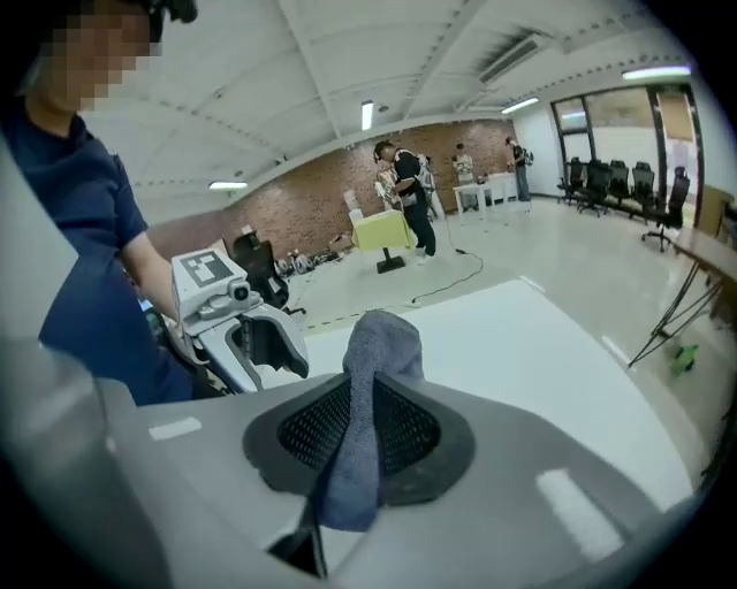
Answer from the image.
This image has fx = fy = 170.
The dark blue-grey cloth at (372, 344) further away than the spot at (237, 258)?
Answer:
nope
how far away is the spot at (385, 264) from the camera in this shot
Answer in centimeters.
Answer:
253 cm
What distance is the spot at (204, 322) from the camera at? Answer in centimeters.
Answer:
15 cm
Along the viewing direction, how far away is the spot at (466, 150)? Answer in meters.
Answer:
3.38 m
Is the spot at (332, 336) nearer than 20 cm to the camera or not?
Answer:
nope
